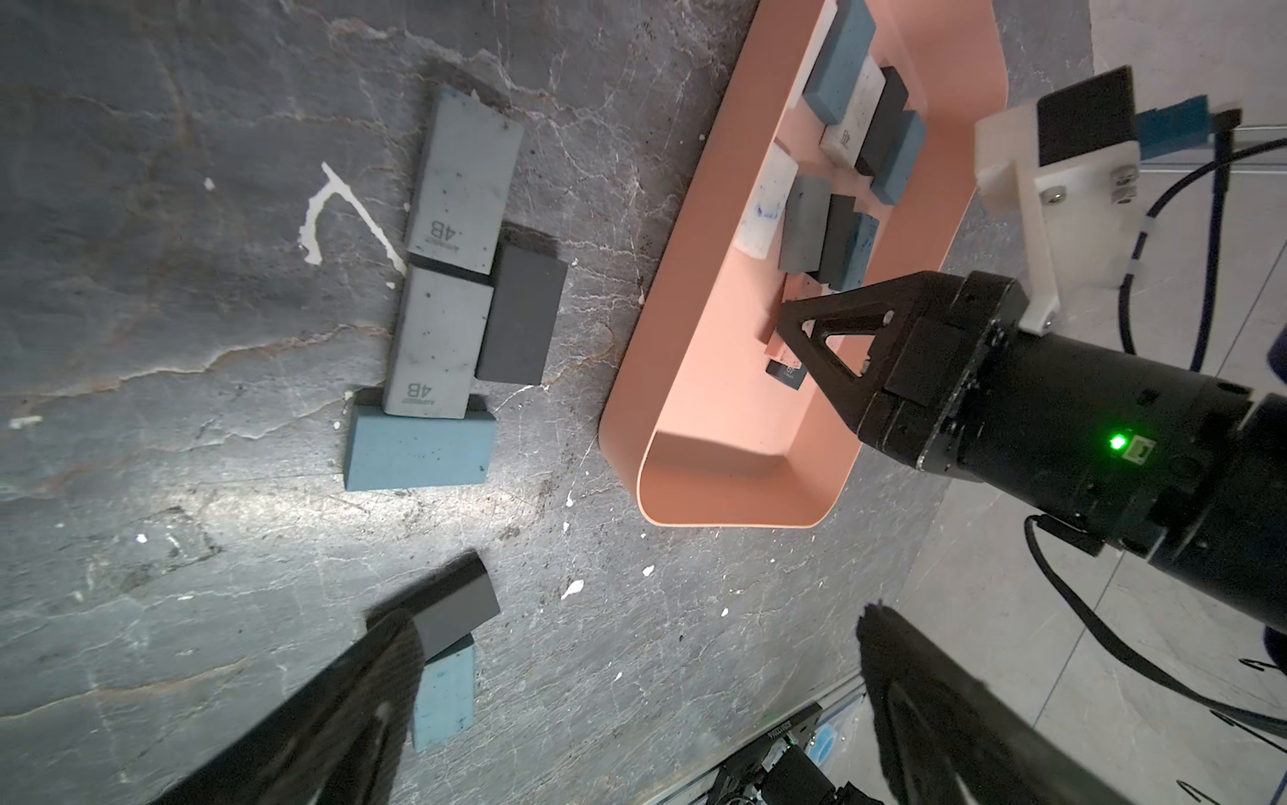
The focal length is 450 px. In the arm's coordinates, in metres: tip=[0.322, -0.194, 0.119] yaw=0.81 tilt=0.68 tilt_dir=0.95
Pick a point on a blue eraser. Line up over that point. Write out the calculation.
Blue eraser: at (447, 698)
Going straight down, the gripper lands at: (481, 454)
Offset right in the picture ≈ -0.027 m
Offset up in the picture ≈ -0.104 m
Picture right, in the arm's axes = (cos(yaw), sin(yaw)) = (cos(0.81), sin(0.81)) = (0.689, 0.724)
Picture up, in the arm's axes = (-sin(yaw), cos(yaw)) = (-0.724, 0.689)
Move = offset right * picture right + offset up * picture up = -0.027 * (0.689, 0.724) + (-0.104) * (-0.724, 0.689) = (0.057, -0.091) m
New position = tip + move = (0.322, -0.194) + (0.057, -0.091) = (0.379, -0.285) m
Length of the move = sqrt(0.057^2 + (-0.091)^2) = 0.107 m
Already lined up (within 0.02 m)? 0.107 >= 0.02, so no
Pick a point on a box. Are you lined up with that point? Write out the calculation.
Box: at (667, 333)
Going straight down, the gripper lands at: (481, 454)
Offset right in the picture ≈ 0.071 m
Offset up in the picture ≈ 0.034 m
Picture right, in the arm's axes = (cos(yaw), sin(yaw)) = (cos(0.81), sin(0.81)) = (0.689, 0.724)
Picture up, in the arm's axes = (-sin(yaw), cos(yaw)) = (-0.724, 0.689)
Move = offset right * picture right + offset up * picture up = 0.071 * (0.689, 0.724) + 0.034 * (-0.724, 0.689) = (0.024, 0.075) m
New position = tip + move = (0.322, -0.194) + (0.024, 0.075) = (0.346, -0.119) m
Length of the move = sqrt(0.024^2 + 0.075^2) = 0.079 m
Lined up (within 0.02 m)? 0.079 >= 0.02, so no
